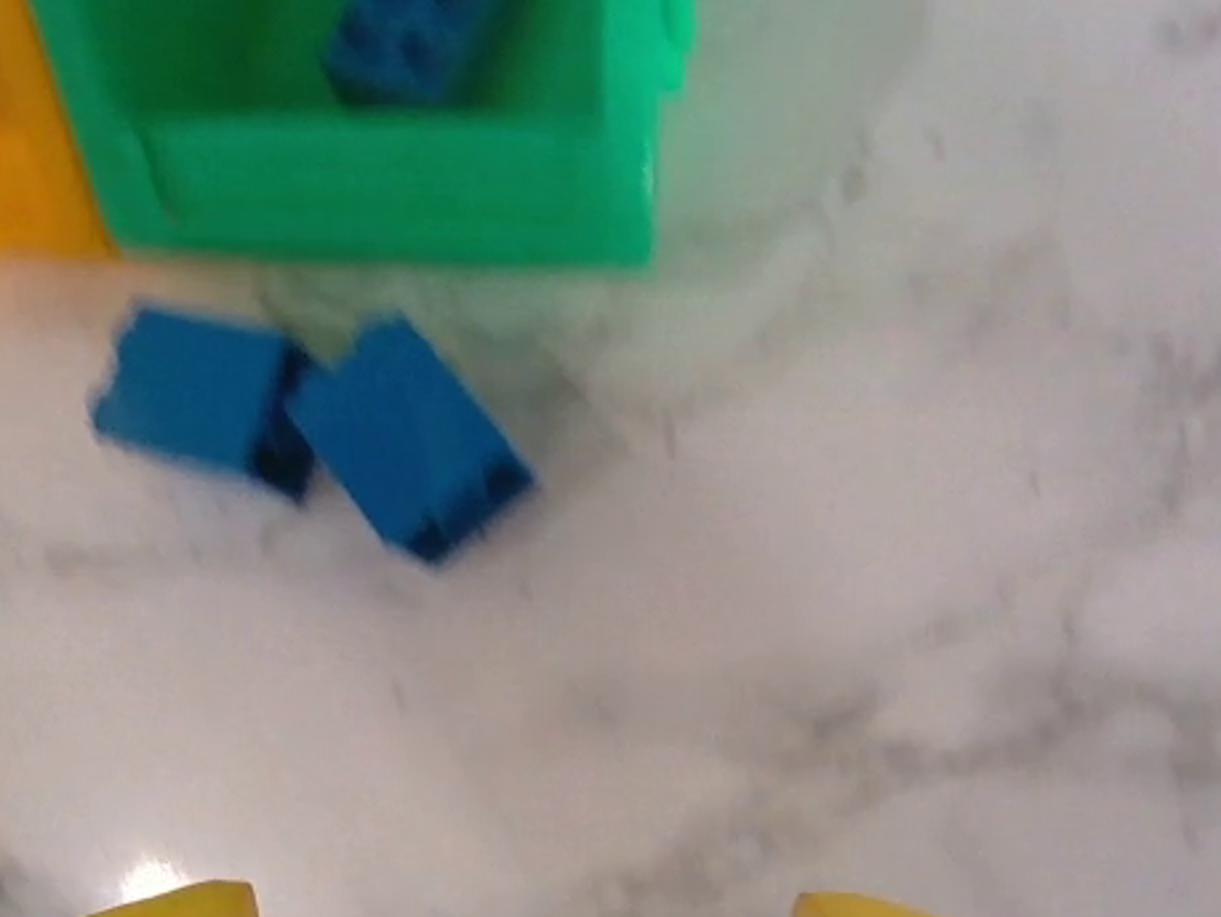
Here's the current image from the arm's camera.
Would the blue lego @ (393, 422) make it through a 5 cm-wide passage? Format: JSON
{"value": true}

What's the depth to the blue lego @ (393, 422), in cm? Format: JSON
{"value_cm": 20.8}

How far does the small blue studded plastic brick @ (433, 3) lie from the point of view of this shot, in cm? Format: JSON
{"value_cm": 23.7}

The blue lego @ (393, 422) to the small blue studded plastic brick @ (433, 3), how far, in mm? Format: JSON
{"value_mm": 103}

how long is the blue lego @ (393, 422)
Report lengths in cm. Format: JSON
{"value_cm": 4.6}

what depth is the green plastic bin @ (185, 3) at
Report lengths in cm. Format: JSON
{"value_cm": 23.7}

